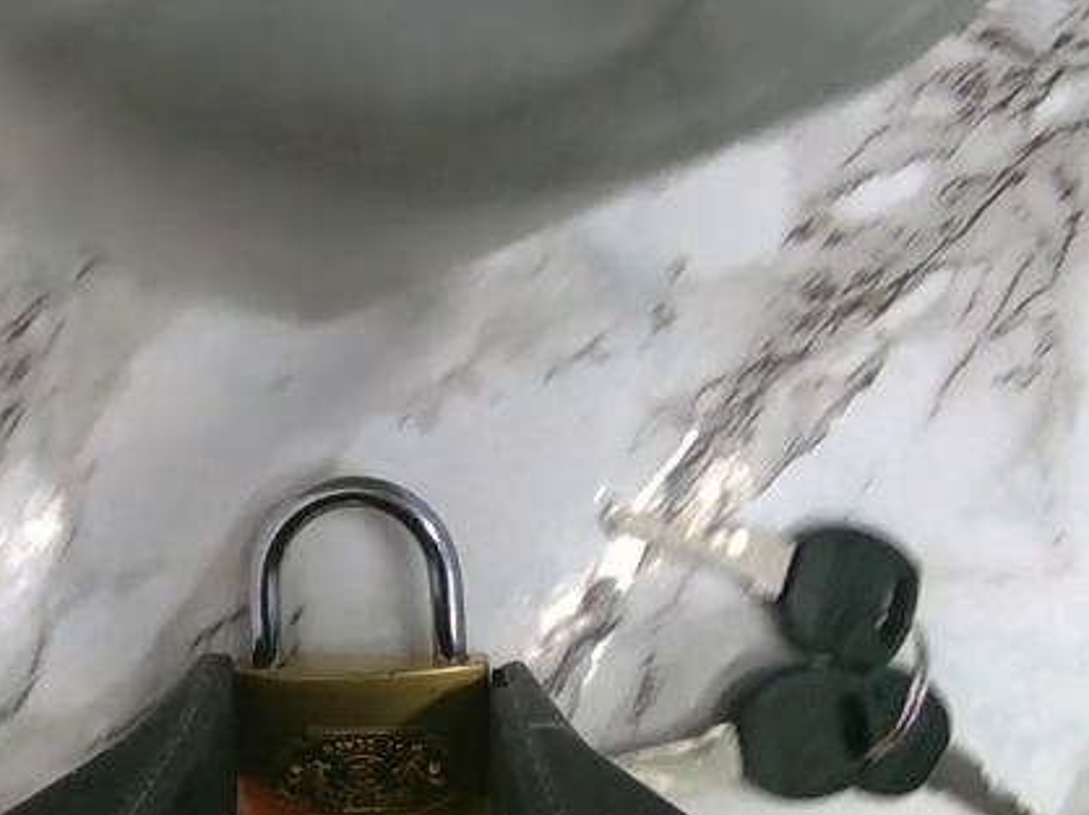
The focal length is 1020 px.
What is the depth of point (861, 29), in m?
0.158
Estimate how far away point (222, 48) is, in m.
0.141
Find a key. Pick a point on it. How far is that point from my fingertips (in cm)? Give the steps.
Where the fingertips would meet: at (369, 682), depth ≈ 14.9 cm
Key: at (837, 581), depth ≈ 16.3 cm
Forward = object depth − fingertip depth = 16.3 − 14.9 = 1.4 cm
Right of the fingertips ≈ 7.5 cm
Down from the fingertips ≈ -1.4 cm
Straight-line distance = √(forward² + right² + down²) = √(1.4² + 7.5² + (-1.4)²) = 7.8 cm
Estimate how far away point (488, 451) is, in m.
0.156
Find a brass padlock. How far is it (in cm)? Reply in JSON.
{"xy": [363, 764], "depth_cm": 14.3}
